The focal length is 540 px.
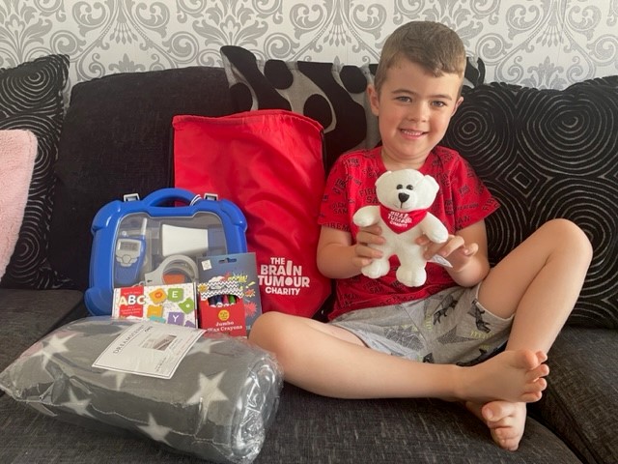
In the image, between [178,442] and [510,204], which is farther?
[510,204]

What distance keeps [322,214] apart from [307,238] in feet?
0.20

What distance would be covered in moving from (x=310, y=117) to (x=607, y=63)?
806mm

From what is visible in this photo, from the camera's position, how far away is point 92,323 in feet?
2.96

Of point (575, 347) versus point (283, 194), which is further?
point (283, 194)

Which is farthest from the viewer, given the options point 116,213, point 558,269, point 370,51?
point 370,51

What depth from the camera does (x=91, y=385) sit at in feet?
2.52

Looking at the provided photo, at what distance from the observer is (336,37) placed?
139cm

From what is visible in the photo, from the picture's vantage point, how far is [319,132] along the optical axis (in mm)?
1167

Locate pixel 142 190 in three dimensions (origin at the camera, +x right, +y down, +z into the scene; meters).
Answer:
(-0.36, -0.09, 1.19)

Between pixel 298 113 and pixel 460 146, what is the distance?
0.35 metres

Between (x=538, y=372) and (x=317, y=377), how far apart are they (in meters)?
0.33

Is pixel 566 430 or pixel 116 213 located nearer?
pixel 566 430

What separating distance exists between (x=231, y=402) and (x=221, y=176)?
58cm

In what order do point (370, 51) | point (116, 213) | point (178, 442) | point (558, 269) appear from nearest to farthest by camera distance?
point (178, 442)
point (558, 269)
point (116, 213)
point (370, 51)

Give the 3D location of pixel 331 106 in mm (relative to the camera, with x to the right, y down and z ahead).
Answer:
(50, -274, 1190)

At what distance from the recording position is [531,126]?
1087mm

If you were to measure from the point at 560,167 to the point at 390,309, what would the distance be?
430 millimetres

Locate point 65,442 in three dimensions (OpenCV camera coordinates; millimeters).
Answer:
(-348, 300, 776)

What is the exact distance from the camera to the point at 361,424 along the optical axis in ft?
2.70

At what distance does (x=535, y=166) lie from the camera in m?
1.07

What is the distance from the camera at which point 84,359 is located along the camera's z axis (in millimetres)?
800

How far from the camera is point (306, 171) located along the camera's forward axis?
1.14m
